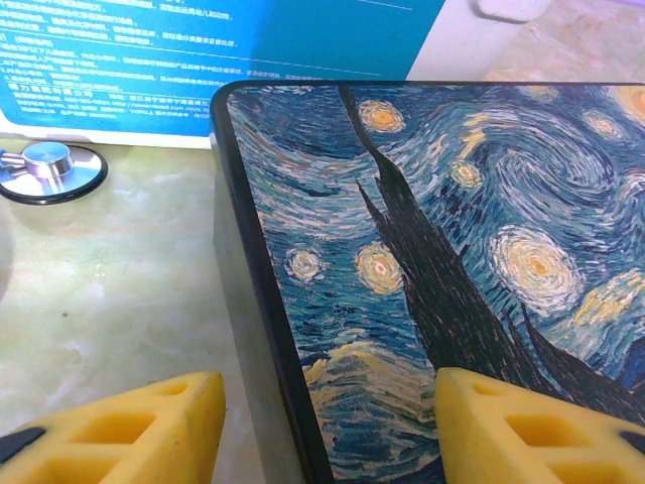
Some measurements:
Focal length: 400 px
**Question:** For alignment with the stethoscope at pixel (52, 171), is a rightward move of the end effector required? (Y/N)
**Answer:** N

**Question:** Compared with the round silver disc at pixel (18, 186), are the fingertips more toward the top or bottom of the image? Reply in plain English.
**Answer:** The fingertips are nearer the bottom of the image than the round silver disc at pixel (18, 186).

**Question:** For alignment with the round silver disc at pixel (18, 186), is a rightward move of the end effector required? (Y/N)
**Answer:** N

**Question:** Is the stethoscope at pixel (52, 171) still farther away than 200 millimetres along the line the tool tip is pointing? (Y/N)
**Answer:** N

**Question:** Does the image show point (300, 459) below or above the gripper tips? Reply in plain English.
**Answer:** Point (300, 459) appears below the gripper tips in the image.

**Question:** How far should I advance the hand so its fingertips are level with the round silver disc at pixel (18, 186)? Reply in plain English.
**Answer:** The round silver disc at pixel (18, 186) lies ahead of the gripper tips, along the gripper axis, by 0.092 metres.

